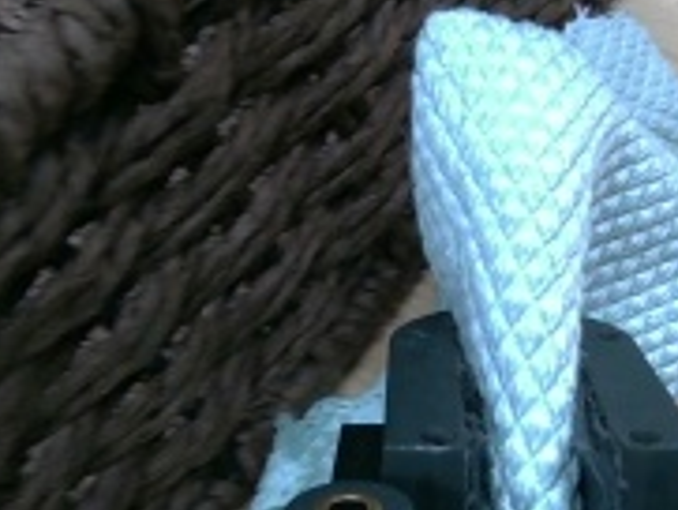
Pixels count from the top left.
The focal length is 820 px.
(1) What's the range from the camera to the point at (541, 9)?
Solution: ~14.4 centimetres
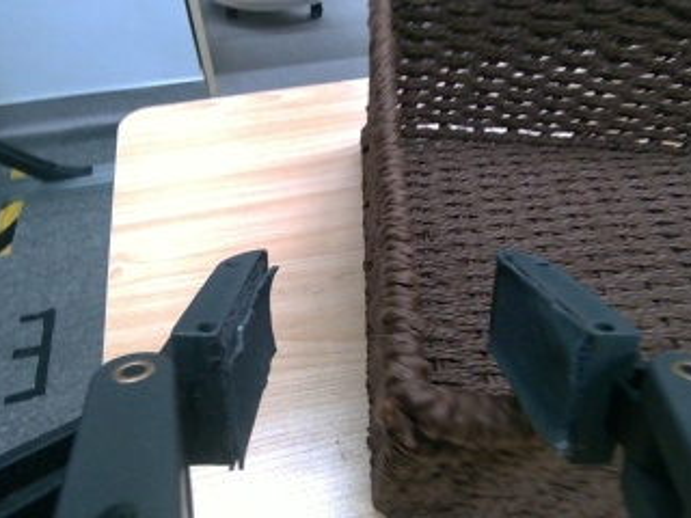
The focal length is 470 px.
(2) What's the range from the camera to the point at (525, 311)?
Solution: ~8.7 centimetres
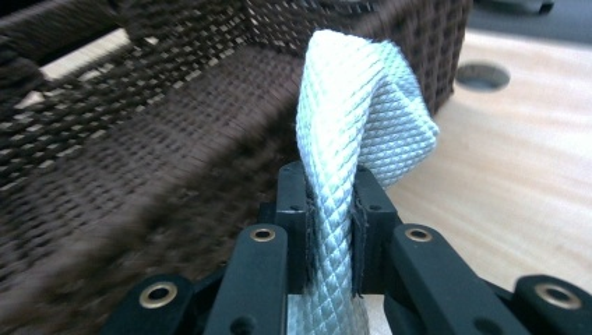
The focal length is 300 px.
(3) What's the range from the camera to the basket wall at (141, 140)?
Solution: ~29.5 centimetres
